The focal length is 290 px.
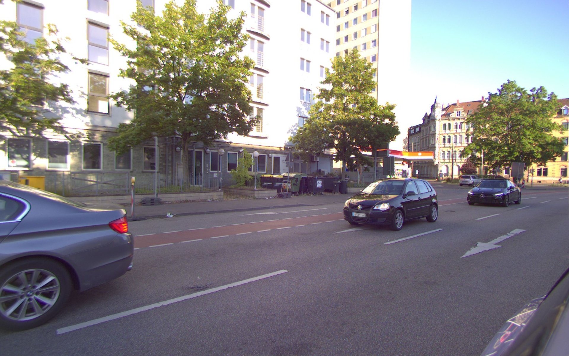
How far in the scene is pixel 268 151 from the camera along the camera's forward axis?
26.0 m

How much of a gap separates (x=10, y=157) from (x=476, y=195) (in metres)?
24.1

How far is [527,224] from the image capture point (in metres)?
9.12

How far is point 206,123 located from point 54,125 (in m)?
8.75

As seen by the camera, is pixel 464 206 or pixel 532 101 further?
pixel 532 101

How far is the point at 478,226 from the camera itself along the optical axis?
28.4 ft

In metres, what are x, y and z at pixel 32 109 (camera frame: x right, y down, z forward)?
(-10.35, -2.59, 12.28)

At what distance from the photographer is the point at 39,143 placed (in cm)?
1536

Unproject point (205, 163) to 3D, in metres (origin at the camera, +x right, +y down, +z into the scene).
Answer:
(-5.55, -0.84, 21.84)

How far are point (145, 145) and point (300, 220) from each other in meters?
13.6

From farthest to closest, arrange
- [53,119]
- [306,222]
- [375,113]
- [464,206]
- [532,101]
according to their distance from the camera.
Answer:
[532,101], [375,113], [464,206], [53,119], [306,222]

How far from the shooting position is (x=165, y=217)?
10.9 metres

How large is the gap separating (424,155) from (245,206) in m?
34.7

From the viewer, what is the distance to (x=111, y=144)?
51.1 feet

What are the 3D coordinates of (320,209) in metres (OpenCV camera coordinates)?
(1.80, 1.53, 13.32)

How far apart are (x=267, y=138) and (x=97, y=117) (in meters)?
12.8

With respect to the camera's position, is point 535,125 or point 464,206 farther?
point 535,125

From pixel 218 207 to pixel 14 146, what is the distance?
11085 millimetres

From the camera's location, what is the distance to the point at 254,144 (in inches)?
980

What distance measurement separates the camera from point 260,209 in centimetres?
1372

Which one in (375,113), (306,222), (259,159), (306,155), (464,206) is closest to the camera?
(306,222)

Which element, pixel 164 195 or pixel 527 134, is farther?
pixel 527 134

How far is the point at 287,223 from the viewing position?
922cm
